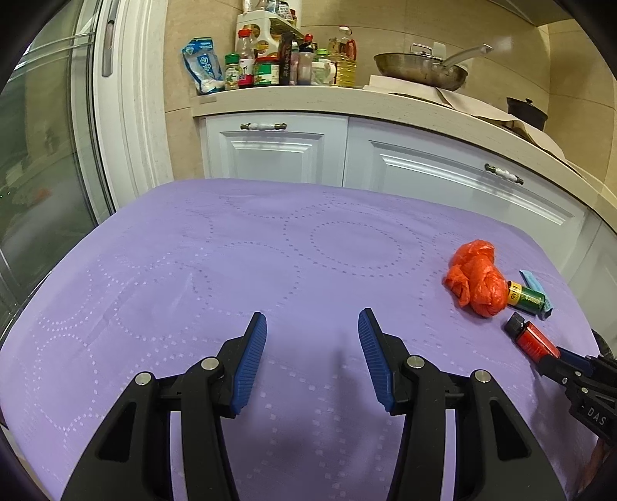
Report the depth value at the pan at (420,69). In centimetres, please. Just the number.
44.7

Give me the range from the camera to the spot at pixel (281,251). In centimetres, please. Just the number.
23.6

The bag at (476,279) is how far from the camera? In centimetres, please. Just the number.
17.5

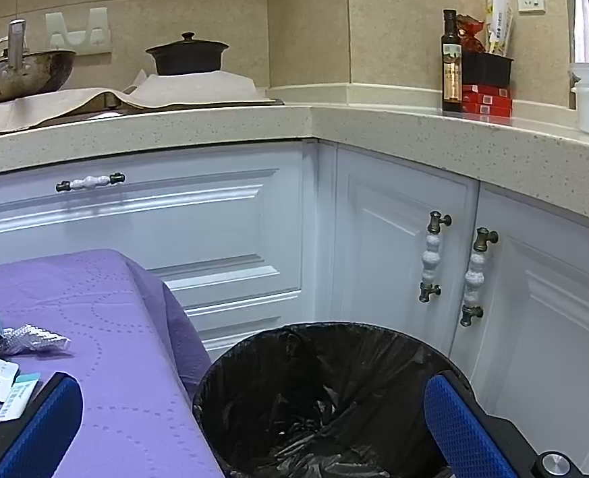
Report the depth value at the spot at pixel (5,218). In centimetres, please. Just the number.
58.6

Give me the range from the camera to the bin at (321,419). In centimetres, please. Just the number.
49.1

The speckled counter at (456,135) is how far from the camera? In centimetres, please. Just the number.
41.5

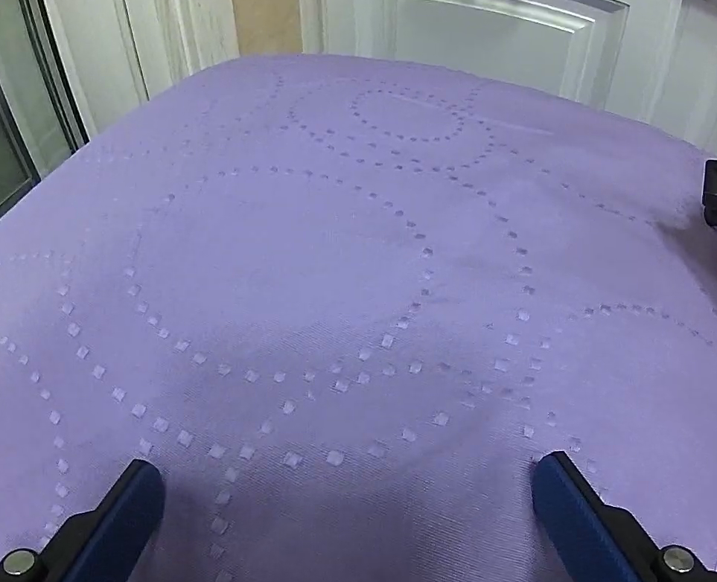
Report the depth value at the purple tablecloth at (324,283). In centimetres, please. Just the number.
14.5

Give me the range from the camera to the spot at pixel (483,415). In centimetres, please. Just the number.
11.6

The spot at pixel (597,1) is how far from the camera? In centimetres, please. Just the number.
33.7

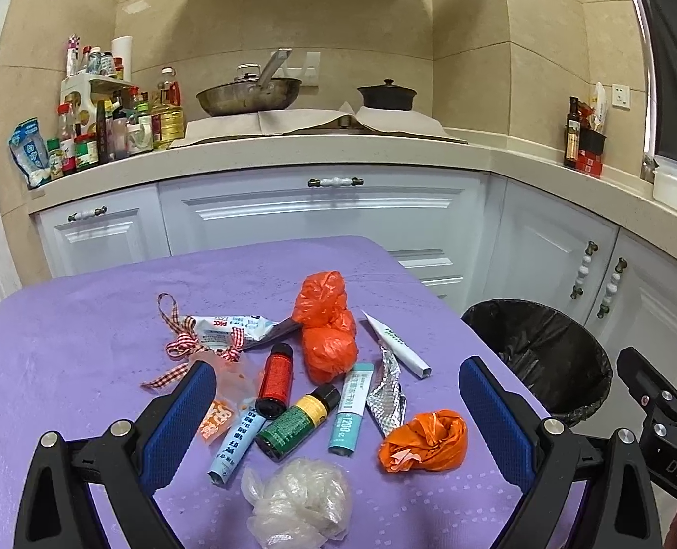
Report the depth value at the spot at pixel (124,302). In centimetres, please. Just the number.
33.2

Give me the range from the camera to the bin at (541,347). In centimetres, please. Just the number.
44.7

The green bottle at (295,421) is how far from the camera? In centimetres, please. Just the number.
18.3

